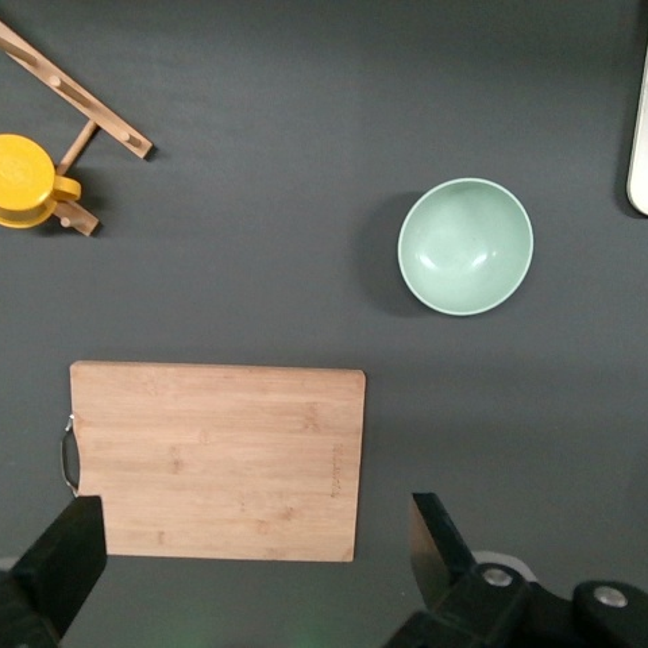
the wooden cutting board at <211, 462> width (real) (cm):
32.5
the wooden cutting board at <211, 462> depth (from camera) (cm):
60.7
